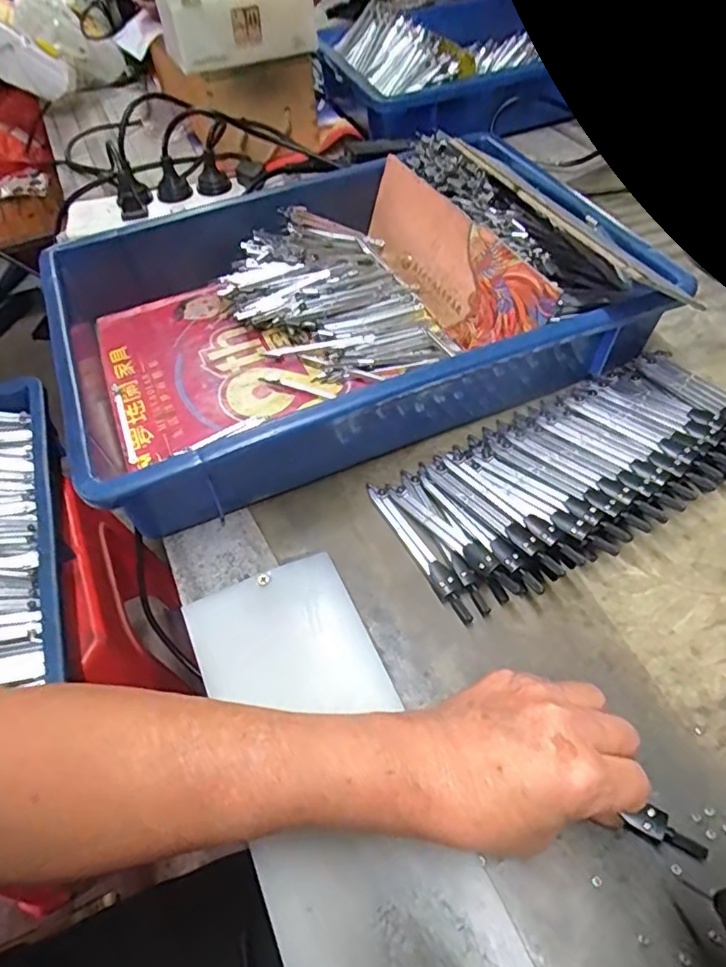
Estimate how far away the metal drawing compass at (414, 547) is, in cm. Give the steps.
Edges: (377, 487), (472, 623)
True size ≈ 10.4 cm
Size in the image = √((472 − 377)² + (623 − 487)²) = 166 px
Focal length ≈ 560 px
Distance from the camera = focal length × true size ÷ size in the image = 560 × 10.4 ÷ 166 = 35.1 cm
